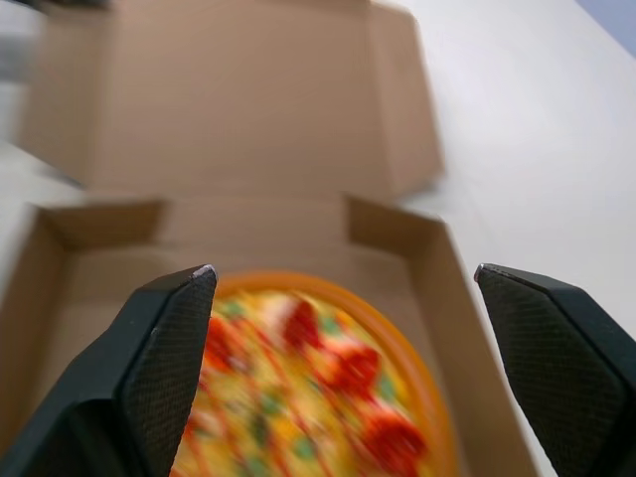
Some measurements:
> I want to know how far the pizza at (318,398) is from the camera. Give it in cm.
about 19.0 cm
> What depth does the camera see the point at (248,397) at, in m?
about 0.185 m
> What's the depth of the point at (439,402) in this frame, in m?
about 0.203 m
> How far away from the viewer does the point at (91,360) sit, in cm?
about 6.1 cm
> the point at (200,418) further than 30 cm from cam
no
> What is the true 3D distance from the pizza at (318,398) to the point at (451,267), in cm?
about 10.6 cm
